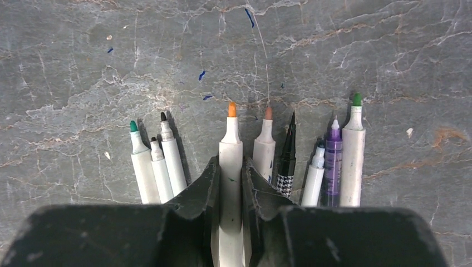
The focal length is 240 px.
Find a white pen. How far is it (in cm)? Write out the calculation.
Position in the image: (264, 143)
Edges: (254, 143), (275, 145)
Apparent span = √((275 - 254)² + (145 - 143)²) = 21 px
True span ≈ 1.2 cm
Distance = focal length · true span / apparent span = 240 · 1.2 / 21 = 13.7 cm
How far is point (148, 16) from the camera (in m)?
0.140
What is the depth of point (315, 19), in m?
0.134
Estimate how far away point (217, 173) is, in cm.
11.4
